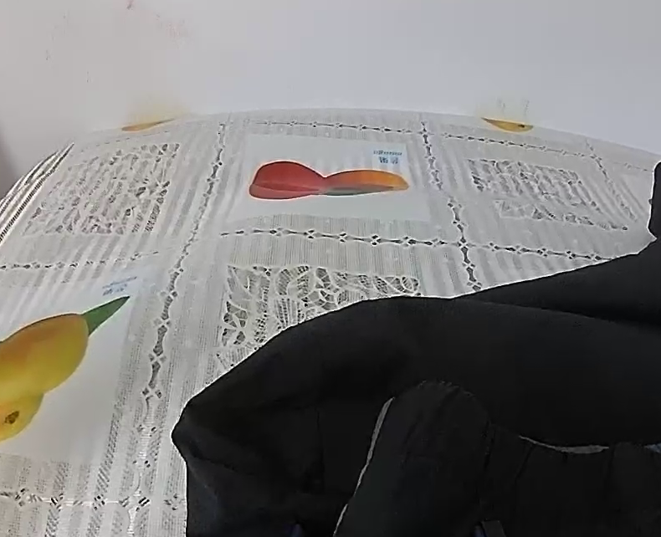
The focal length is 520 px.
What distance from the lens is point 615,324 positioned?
0.16 meters

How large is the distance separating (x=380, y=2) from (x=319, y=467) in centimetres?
30.5

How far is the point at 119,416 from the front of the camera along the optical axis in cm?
16.1

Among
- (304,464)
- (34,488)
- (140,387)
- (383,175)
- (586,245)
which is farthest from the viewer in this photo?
(383,175)

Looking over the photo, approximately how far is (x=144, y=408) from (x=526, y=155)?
0.908ft

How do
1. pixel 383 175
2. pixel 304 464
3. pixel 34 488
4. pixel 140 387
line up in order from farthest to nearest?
pixel 383 175
pixel 140 387
pixel 34 488
pixel 304 464

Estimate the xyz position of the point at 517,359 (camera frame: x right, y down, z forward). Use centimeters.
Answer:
(5.5, 2.5, 14.2)

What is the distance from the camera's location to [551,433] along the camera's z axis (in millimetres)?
133

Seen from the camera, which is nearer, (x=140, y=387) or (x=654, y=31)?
(x=140, y=387)

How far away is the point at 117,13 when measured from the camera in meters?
0.31

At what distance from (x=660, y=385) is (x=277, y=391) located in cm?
13.0

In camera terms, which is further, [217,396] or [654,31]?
[654,31]

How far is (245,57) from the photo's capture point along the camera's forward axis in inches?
13.26

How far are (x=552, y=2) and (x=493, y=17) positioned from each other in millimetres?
45

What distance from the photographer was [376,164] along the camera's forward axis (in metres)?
0.30

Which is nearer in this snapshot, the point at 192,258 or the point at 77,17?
the point at 192,258

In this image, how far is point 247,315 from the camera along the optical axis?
0.650 feet

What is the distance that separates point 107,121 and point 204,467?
32.8cm

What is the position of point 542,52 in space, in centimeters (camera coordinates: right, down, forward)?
(14.2, -16.4, 32.6)

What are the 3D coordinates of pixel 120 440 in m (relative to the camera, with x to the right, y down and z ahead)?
(-0.071, 0.053, 0.154)

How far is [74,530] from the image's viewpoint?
0.13 m

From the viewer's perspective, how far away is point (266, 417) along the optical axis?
0.12 meters
